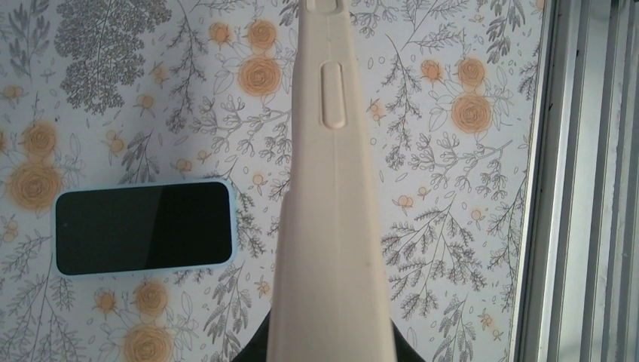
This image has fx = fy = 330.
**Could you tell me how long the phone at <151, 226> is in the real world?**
15.3cm

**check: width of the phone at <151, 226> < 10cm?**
yes

